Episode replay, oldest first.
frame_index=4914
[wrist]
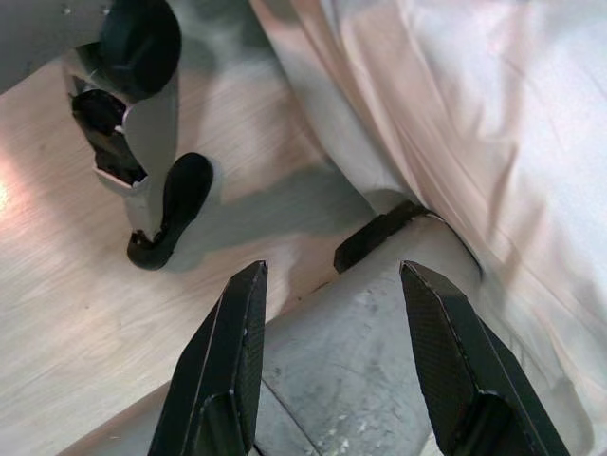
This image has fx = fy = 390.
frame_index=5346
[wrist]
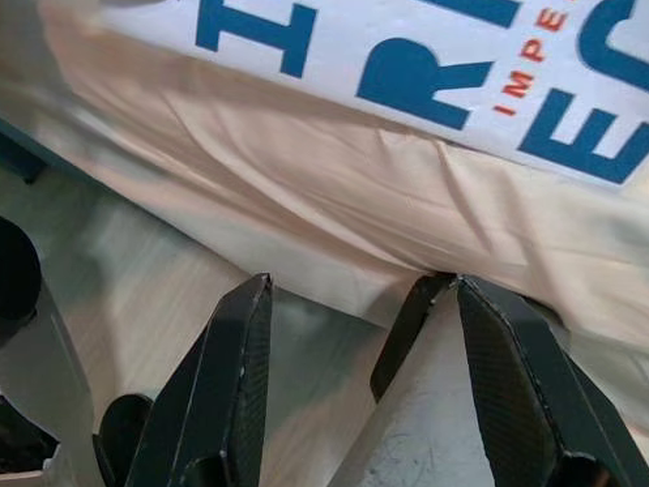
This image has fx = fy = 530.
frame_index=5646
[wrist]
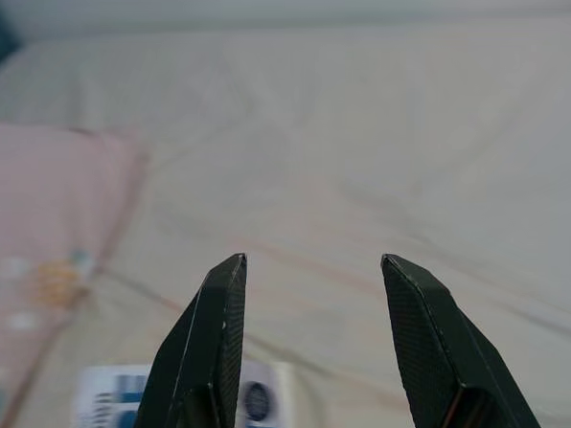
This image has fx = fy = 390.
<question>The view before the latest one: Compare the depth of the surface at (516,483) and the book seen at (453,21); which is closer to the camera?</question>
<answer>The surface at (516,483)</answer>
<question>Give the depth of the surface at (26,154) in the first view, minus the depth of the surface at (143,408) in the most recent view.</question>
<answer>554 mm</answer>
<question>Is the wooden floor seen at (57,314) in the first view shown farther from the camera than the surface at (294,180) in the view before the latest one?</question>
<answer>Yes</answer>
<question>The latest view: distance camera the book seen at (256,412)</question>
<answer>348 mm</answer>
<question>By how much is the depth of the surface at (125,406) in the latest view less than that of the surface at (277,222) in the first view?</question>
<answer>251 mm</answer>
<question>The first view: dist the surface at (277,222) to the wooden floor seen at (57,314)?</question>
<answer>379 mm</answer>
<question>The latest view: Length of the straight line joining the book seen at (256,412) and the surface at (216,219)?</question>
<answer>266 mm</answer>
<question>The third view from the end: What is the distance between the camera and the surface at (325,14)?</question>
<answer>266 mm</answer>
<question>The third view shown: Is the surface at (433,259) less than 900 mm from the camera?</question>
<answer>Yes</answer>
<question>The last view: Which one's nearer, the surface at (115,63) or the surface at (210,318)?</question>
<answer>The surface at (210,318)</answer>
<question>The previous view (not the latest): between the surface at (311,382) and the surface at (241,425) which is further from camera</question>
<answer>The surface at (311,382)</answer>
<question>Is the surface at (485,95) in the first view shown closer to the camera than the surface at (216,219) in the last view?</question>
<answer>Yes</answer>
